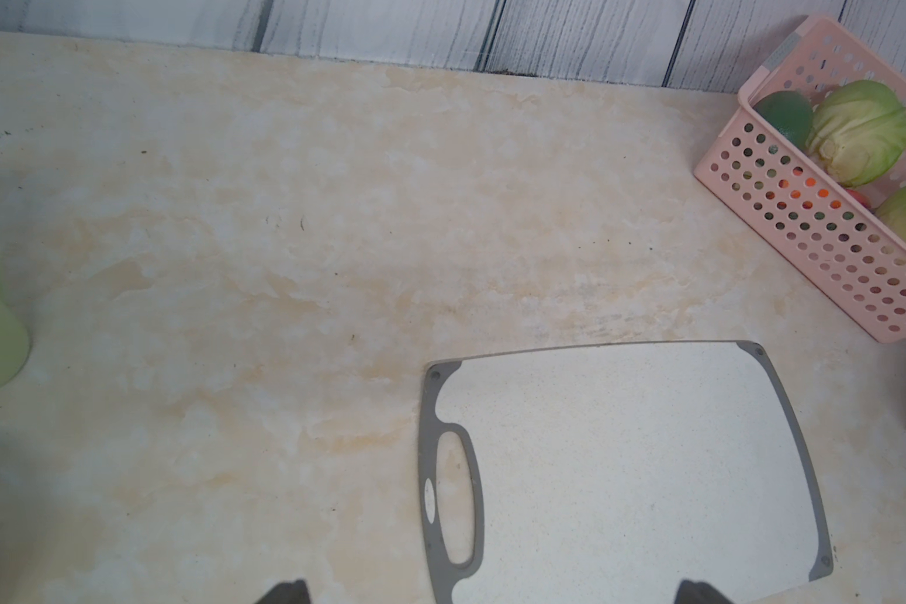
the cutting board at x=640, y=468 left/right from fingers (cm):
right: 13.4
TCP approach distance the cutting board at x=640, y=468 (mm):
184
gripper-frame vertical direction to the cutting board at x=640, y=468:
down
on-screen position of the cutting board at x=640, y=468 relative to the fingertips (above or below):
above
